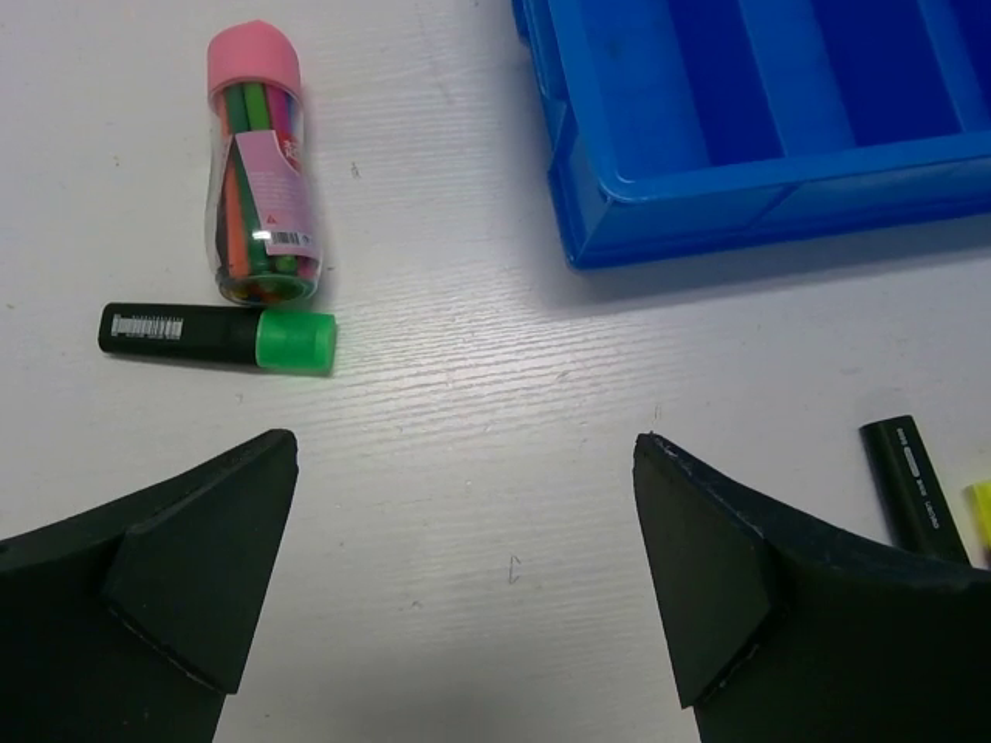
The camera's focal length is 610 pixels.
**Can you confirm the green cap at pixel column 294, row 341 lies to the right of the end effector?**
no

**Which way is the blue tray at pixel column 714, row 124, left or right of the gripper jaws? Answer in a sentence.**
For alignment with the blue tray at pixel column 714, row 124, the direction of travel is right.

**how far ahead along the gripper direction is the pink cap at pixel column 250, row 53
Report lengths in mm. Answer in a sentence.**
Along where the gripper points, the separation between its tips and the pink cap at pixel column 250, row 53 is 198 millimetres.

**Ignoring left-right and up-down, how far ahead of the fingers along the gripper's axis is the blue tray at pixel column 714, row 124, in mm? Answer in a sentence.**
For the fingertips to be even with the blue tray at pixel column 714, row 124, the arm must advance 210 millimetres.

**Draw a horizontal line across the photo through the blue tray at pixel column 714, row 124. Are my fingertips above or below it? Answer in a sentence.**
In the photo, the fingertips are below the blue tray at pixel column 714, row 124.

